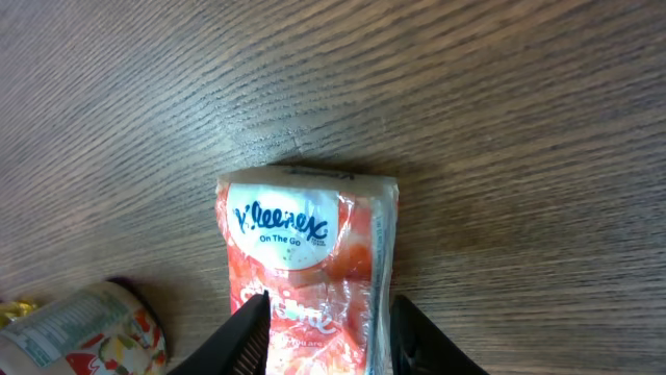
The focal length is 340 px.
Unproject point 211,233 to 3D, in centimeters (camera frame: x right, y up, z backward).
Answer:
(-5.2, -2.1, -14.9)

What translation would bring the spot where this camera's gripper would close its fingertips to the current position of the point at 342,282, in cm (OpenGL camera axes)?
(0.4, 0.8, 0.0)

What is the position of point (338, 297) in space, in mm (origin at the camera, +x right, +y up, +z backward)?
(3, -31, -96)

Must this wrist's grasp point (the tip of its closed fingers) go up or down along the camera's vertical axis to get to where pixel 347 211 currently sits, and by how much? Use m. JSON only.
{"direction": "up", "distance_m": 0.028}

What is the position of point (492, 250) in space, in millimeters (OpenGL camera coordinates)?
(50, -19, -103)

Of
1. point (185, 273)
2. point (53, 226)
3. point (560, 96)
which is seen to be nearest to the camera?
point (560, 96)

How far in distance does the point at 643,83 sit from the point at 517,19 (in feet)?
0.108

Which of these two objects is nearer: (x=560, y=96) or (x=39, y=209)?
(x=560, y=96)

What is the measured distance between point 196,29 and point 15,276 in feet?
0.794

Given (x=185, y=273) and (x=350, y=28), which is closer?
(x=350, y=28)

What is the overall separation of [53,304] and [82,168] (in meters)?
0.068

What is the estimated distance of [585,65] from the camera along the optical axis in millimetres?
83

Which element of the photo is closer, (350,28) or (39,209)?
(350,28)

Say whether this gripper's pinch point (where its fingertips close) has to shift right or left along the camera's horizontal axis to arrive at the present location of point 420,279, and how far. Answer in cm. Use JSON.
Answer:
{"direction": "right", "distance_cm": 3.1}

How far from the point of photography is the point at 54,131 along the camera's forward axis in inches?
7.03

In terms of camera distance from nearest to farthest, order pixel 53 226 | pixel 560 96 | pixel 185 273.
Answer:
pixel 560 96 → pixel 185 273 → pixel 53 226

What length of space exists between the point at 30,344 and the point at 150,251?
56 millimetres

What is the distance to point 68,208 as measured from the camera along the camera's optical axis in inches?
7.53

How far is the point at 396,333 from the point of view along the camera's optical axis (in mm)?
83

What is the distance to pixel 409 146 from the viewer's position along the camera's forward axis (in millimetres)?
105

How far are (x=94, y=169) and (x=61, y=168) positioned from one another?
2.9cm

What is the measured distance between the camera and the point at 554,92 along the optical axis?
87 millimetres

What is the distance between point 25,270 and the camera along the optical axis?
0.231 metres

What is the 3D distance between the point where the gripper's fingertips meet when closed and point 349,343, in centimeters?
1.3

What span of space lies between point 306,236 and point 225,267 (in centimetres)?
7.4

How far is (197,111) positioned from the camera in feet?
0.445

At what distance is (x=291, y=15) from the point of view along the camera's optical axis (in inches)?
4.34
